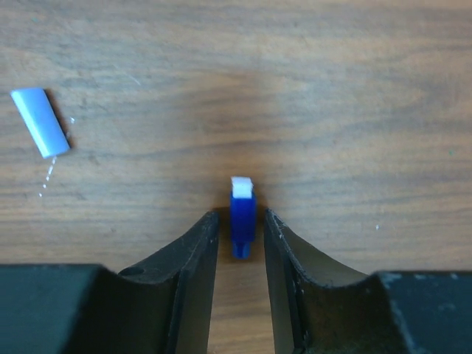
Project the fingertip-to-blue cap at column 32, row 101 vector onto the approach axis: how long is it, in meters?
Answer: I'd say 0.025 meters.
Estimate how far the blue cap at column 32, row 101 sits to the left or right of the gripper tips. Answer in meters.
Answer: 0.091 meters left.
